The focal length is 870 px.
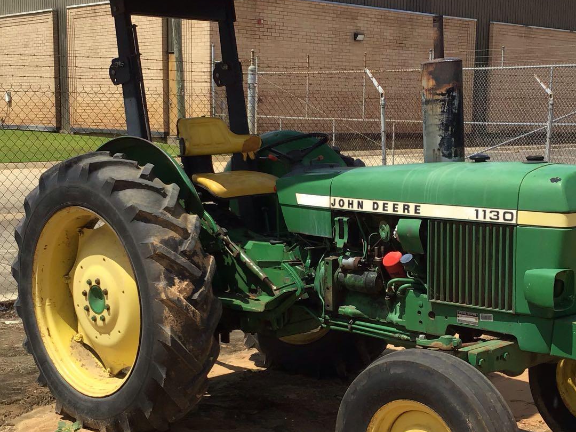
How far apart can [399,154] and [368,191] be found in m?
14.5

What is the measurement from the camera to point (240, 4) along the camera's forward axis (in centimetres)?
1870

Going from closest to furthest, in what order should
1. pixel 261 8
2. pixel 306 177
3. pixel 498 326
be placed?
pixel 498 326 → pixel 306 177 → pixel 261 8

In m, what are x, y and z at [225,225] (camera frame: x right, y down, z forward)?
(-0.34, 0.05, 4.76)

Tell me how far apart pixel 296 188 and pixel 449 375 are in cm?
165

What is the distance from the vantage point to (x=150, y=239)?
13.4 feet

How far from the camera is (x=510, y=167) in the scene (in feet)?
12.6

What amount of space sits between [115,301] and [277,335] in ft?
2.86

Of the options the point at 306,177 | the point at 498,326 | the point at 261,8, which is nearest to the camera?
the point at 498,326

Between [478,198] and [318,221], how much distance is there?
3.19ft

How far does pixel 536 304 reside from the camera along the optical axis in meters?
3.56

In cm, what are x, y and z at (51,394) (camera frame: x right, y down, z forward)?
(-137, 104, 501)

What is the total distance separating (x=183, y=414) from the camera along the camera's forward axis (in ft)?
13.8

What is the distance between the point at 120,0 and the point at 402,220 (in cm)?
199

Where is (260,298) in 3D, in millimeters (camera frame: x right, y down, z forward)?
(-137, 412, 4313)

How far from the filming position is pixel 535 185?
142 inches

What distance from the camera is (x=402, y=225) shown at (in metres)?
4.02

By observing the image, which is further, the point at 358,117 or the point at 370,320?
the point at 358,117

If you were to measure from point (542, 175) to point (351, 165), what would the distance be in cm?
153

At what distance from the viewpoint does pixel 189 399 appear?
415cm

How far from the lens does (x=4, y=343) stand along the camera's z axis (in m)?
6.07

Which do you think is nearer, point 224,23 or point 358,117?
point 224,23
